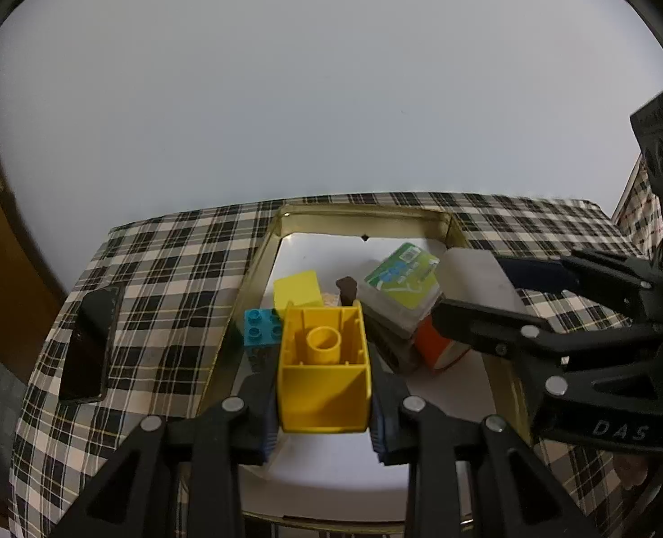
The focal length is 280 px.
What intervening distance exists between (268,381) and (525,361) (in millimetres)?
96

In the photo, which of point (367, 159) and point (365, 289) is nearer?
point (365, 289)

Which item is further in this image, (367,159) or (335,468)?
(367,159)

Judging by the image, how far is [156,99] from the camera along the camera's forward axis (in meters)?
0.278

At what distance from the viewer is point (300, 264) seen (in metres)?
0.289

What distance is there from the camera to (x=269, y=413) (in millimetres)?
79

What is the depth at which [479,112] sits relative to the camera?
0.347m

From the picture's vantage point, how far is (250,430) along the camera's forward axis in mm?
69

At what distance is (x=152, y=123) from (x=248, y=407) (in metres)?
0.416

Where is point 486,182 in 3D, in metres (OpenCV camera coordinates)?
(0.288, -0.163, 0.440)

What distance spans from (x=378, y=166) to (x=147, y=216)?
397 millimetres

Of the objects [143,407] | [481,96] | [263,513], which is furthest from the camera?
[481,96]

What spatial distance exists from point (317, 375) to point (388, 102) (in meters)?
0.378

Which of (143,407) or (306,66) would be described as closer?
(143,407)

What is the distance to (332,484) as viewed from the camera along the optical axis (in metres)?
0.136

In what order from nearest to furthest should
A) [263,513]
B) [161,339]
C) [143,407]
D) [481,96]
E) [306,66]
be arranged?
[263,513] < [143,407] < [161,339] < [306,66] < [481,96]

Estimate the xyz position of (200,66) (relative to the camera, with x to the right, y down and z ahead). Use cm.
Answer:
(-17.0, -27.4, 26.3)

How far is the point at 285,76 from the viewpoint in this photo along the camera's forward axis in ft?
0.978

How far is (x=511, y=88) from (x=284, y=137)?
0.387 m

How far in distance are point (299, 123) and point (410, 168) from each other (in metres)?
0.189

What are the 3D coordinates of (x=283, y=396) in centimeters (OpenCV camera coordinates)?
(-1.8, 4.7, 9.3)

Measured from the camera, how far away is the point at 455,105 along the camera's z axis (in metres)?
0.341

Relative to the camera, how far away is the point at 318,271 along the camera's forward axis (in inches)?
10.99
